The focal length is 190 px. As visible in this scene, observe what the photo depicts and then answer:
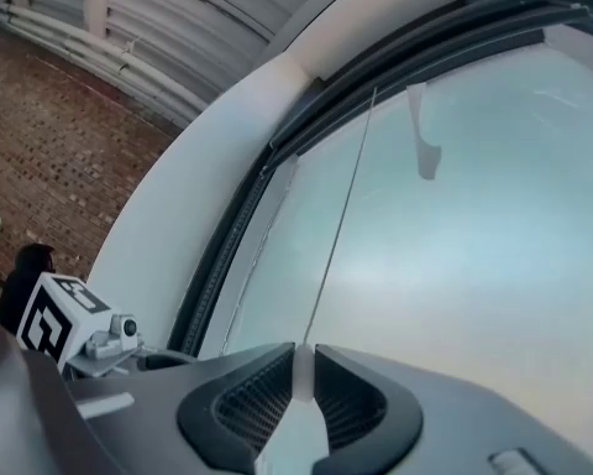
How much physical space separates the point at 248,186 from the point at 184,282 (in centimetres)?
32.3

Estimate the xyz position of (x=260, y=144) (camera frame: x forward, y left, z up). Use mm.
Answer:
(645, 134, 340)

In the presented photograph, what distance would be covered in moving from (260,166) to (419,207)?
0.501 metres

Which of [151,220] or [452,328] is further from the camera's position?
[151,220]

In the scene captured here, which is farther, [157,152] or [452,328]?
[157,152]

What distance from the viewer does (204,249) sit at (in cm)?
48.3

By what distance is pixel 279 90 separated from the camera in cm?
74.4

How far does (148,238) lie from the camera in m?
0.397

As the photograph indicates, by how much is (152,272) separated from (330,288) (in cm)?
43.0

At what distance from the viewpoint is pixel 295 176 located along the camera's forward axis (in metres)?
0.555

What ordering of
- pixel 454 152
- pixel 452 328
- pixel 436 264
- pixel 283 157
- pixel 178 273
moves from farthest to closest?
pixel 283 157, pixel 178 273, pixel 454 152, pixel 436 264, pixel 452 328

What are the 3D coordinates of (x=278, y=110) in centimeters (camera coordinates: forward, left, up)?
(72.3, 8.0, 54.2)

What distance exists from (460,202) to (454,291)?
0.093 metres

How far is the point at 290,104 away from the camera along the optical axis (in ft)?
2.543

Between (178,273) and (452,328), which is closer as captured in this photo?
(452,328)

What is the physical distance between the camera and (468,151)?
0.161 metres

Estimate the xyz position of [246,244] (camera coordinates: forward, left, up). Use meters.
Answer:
(0.466, 0.127, -0.016)

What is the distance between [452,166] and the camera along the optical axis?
17.2 centimetres

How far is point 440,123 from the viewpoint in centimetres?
21.4

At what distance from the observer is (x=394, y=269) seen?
0.175m

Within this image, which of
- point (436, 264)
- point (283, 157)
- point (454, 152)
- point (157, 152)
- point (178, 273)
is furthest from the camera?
point (157, 152)

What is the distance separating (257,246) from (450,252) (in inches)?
16.32

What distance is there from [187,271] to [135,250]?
0.457 ft
